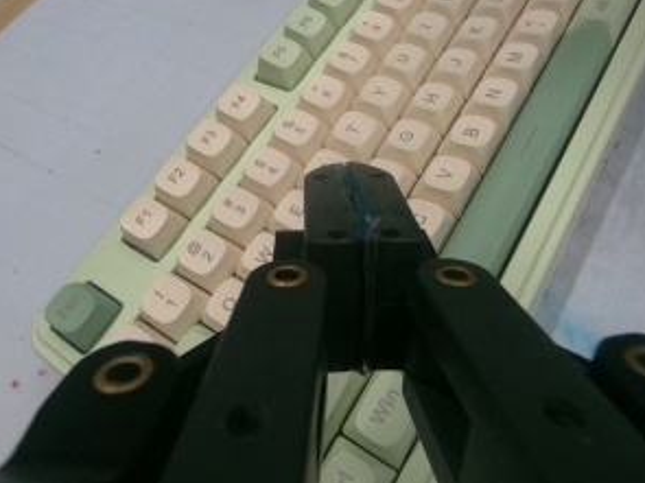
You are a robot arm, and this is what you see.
Is it more than 3 cm from the camera to the point at (274, 370)?
A. Yes
B. No
A. Yes
Is it the green escape key @ (81, 309) or the point at (20, 224) that's farther from the camera?
A. the green escape key @ (81, 309)
B. the point at (20, 224)
B. the point at (20, 224)
How far are the point at (219, 175) and the dark green space bar @ (523, 160) from each other?
A. 6.7 cm
B. 10.5 cm
C. 4.2 cm
B. 10.5 cm
Please report the distance between the lens and the dark green space bar @ (523, 160).
A. 15.1 cm
B. 68.1 cm
C. 32.1 cm
A. 15.1 cm
When you look at this picture and think about how far things are from the camera, which would you say is nearer, the point at (322, 241) or the point at (154, 60)?
A. the point at (322, 241)
B. the point at (154, 60)
A. the point at (322, 241)
So how far is the green escape key @ (81, 309) from the point at (322, 241)?
A. 10.8 cm
B. 16.4 cm
C. 7.1 cm
D. 4.7 cm
A. 10.8 cm
